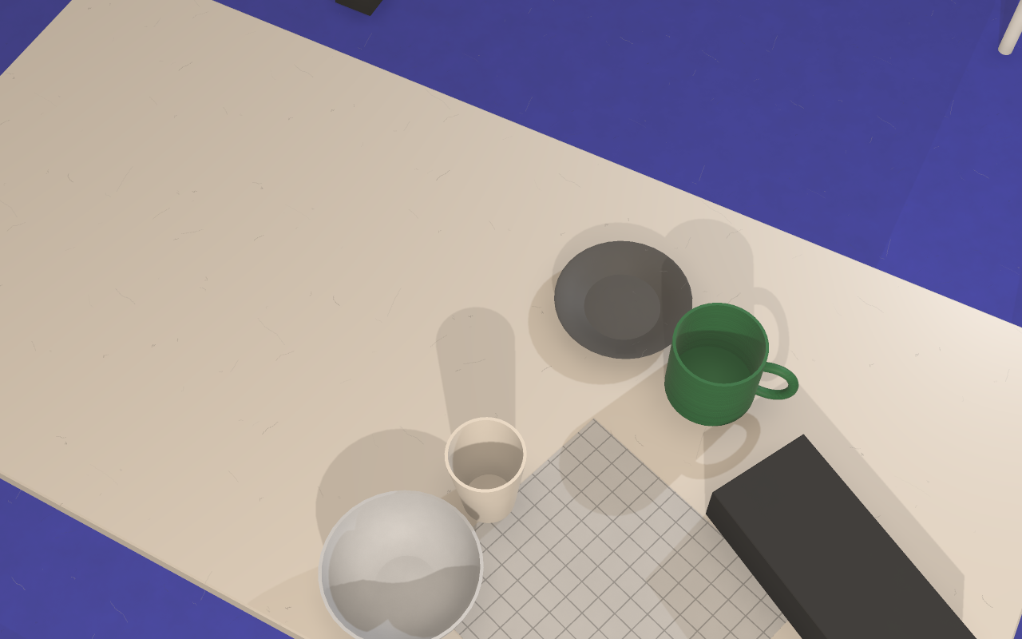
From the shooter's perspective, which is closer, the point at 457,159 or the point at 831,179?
the point at 457,159

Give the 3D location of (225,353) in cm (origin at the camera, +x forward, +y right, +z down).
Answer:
(130.3, -29.5, 3.5)

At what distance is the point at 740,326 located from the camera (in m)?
1.242

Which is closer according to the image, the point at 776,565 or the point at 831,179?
the point at 776,565

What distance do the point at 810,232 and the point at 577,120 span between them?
19.92 inches

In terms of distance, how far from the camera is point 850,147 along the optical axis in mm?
2451

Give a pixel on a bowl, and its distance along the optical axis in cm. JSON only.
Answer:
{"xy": [401, 567], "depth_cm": 118.0}

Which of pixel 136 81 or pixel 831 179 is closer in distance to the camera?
pixel 136 81

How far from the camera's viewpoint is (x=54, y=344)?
1312 millimetres

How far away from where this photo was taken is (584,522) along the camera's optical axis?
3.949 ft

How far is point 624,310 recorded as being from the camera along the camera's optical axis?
4.324 ft

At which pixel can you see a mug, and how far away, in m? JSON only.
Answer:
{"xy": [720, 358], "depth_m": 1.288}

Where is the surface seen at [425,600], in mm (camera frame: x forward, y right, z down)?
(1164, -79, 259)

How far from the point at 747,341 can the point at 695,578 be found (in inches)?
9.47

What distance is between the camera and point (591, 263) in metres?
1.336

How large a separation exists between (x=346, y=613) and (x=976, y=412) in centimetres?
64.6

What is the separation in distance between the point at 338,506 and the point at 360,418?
0.312 ft

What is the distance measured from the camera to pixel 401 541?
1.189 m

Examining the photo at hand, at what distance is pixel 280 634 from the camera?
78.08 inches
